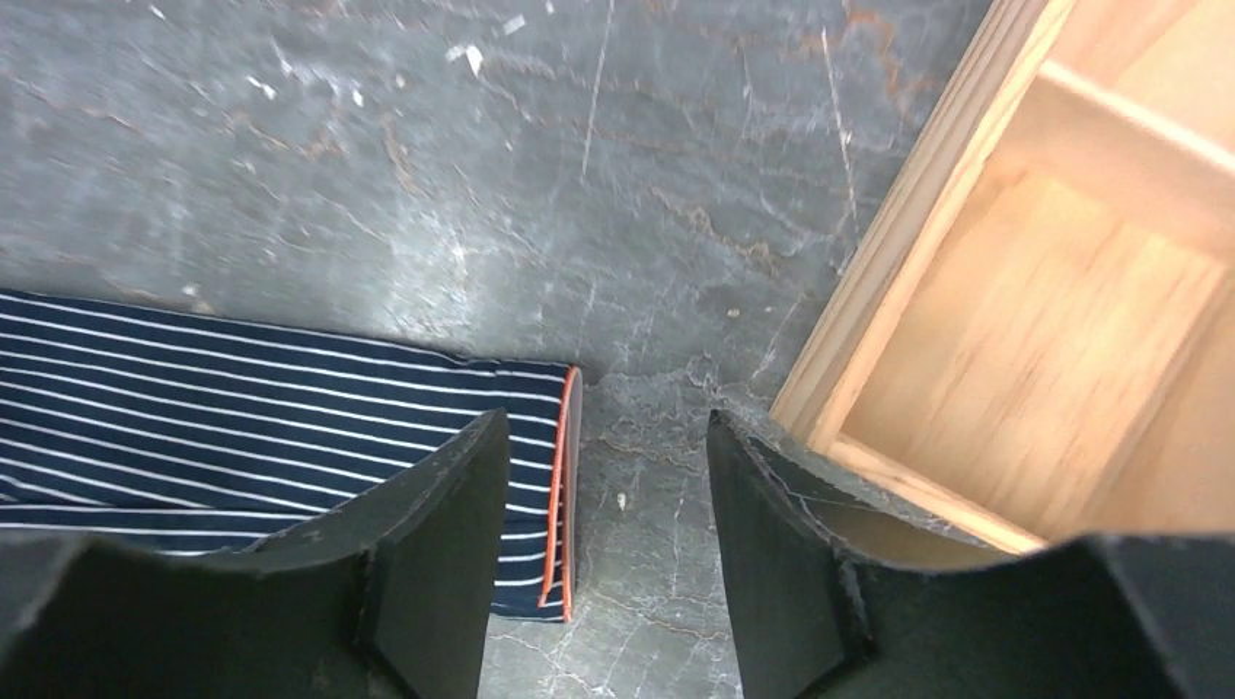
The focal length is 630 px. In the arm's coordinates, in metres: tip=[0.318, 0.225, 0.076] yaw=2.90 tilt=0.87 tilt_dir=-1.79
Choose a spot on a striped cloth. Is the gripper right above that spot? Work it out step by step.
Striped cloth: pixel (194, 425)
Where the gripper would land: (615, 397)
Gap right in the picture ~ -0.146 m
Gap up in the picture ~ -0.009 m
Picture right, in the arm's axes = (cos(yaw), sin(yaw)) = (cos(2.90), sin(2.90)) = (-0.971, 0.239)
Picture up, in the arm's axes = (-sin(yaw), cos(yaw)) = (-0.239, -0.971)
Move = gap right * picture right + gap up * picture up = -0.146 * (-0.971, 0.239) + (-0.009) * (-0.239, -0.971) = (0.144, -0.026) m
New position = tip + move = (0.318, 0.225) + (0.144, -0.026) = (0.462, 0.199) m
Length of the move = sqrt(0.144**2 + (-0.026)**2) = 0.146 m
Lined up (within 0.02 m)? 0.146 >= 0.02, so no
